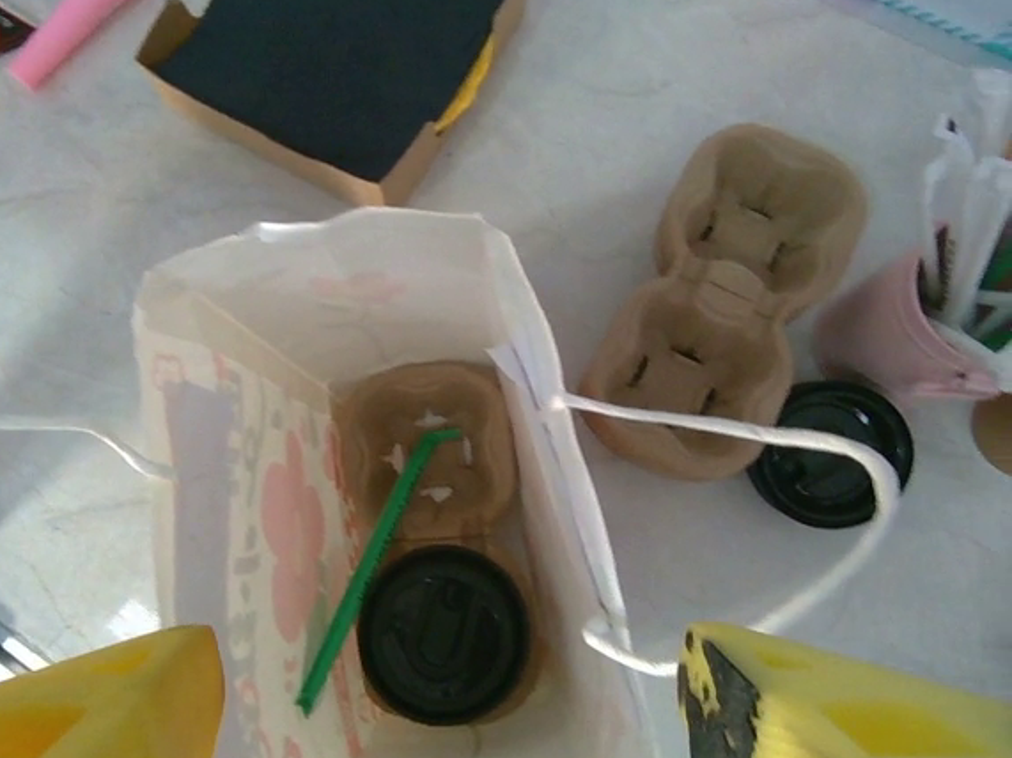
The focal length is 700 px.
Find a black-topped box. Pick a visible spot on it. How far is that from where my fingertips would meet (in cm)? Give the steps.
Where the fingertips would meet: pixel (447, 659), depth ≈ 9.3 cm
Black-topped box: pixel (337, 52), depth ≈ 49.7 cm
Forward = object depth − fingertip depth = 49.7 − 9.3 = 40.4 cm
Right of the fingertips ≈ -7.3 cm
Down from the fingertips ≈ -28.3 cm
Distance = √(forward² + right² + down²) = √(40.4² + (-7.3)² + (-28.3)²) = 49.9 cm
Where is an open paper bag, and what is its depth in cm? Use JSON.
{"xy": [213, 429], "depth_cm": 25.7}
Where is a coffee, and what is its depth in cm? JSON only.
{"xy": [445, 631], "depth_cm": 34.8}
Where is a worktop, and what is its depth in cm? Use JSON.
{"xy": [622, 128], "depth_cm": 51.6}
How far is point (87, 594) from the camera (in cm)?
47.2
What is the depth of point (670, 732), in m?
0.43
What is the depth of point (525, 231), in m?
0.51
